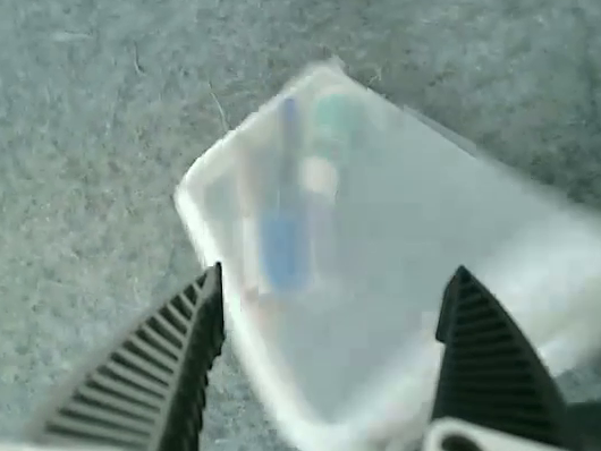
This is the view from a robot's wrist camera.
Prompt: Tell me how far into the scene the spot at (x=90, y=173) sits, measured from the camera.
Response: approx. 32.0 cm

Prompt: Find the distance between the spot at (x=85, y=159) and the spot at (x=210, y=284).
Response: approx. 23.7 cm

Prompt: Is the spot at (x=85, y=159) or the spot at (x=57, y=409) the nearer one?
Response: the spot at (x=57, y=409)

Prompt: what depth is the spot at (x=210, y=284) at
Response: approx. 12.3 cm

